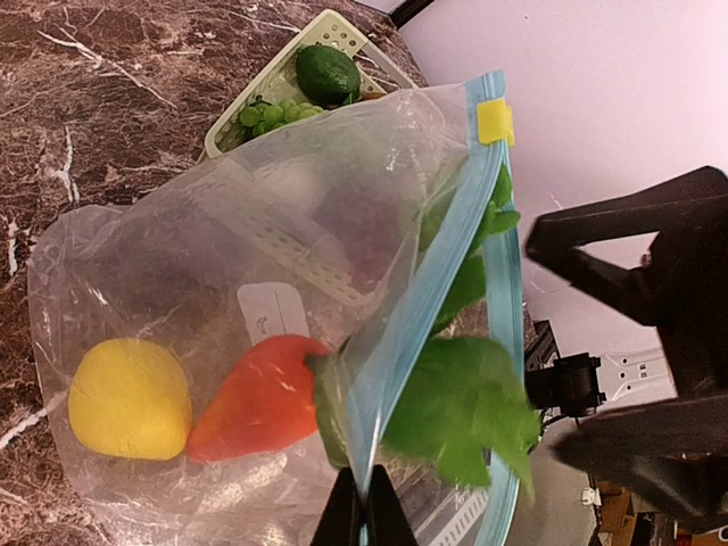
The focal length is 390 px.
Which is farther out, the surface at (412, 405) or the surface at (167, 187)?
the surface at (167, 187)
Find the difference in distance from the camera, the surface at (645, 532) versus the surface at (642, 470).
~205.9 cm
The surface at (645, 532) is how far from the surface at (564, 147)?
~352.1 cm
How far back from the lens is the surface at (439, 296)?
~9.4 cm
